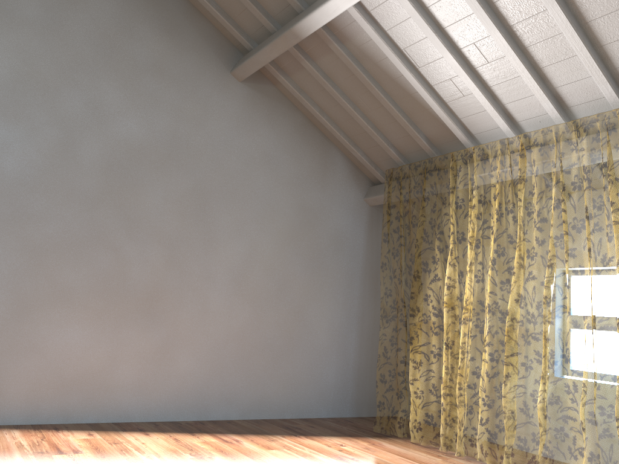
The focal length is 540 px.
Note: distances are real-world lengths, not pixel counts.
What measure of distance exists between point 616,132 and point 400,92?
8.49 meters

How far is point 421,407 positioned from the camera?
46.8 ft

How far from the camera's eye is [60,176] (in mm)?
4245

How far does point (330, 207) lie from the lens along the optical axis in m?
5.76

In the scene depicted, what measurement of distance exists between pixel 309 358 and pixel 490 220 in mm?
9802

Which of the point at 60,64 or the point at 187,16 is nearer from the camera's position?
the point at 60,64

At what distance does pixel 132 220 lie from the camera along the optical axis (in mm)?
4538

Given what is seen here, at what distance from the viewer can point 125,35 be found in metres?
4.65

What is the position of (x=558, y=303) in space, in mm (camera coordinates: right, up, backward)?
(5587, -1605, -12011)

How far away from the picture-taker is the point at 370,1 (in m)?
4.06

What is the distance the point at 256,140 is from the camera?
530 centimetres

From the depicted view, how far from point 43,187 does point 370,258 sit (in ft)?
11.1

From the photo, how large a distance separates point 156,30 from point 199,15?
482 millimetres

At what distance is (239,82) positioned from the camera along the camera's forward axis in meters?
5.25

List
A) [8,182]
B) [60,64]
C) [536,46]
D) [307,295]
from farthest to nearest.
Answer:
[307,295] → [60,64] → [8,182] → [536,46]

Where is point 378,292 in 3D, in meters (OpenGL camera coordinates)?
(0.77, -0.68, -6.04)

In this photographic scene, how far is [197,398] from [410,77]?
10.9 ft

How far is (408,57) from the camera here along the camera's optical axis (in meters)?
4.35

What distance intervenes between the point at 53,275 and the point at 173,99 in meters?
1.84

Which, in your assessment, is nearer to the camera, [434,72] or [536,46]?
[536,46]

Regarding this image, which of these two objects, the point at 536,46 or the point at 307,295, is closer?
the point at 536,46

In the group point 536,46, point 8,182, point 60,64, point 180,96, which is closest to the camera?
point 536,46

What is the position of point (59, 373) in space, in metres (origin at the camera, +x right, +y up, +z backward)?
(-1.92, -1.08, -4.12)
